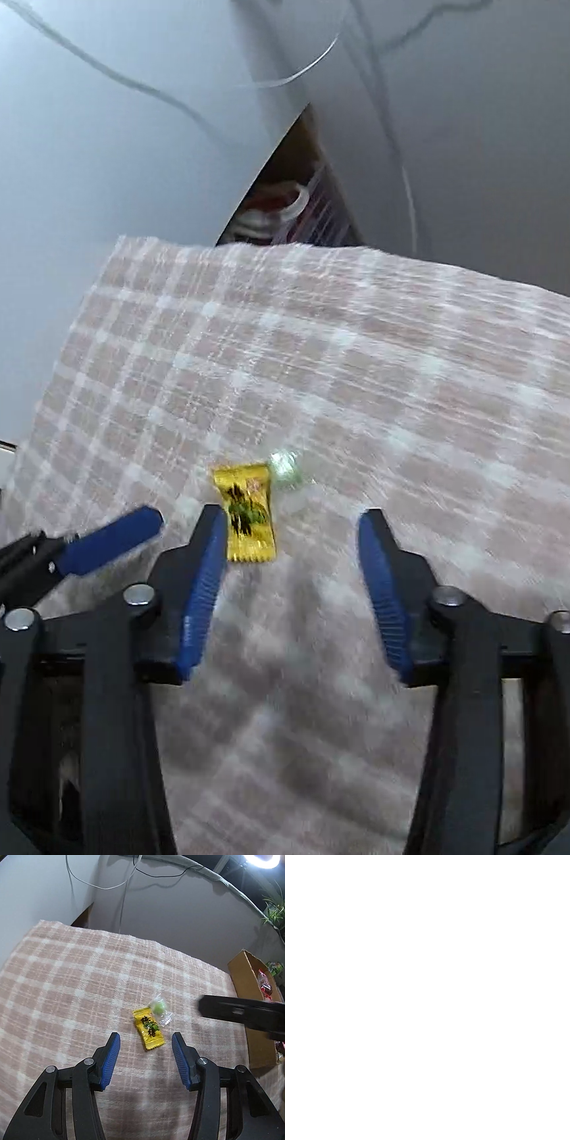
What distance is the checked cloth at pixel (62, 986) from the camera at? No need to be exact. Spell it out.
fifteen centimetres
From the camera, how far is the cardboard box at pixel (246, 995)? No need to be exact. Spell it out.
twenty-two centimetres
Where along the depth axis is the spot at pixel (183, 1041), counting from the camera? No need to be exact. Spell it out.
ten centimetres
Need to know if the spot at pixel (165, 1066) is further from the camera than the spot at pixel (224, 1001).
yes
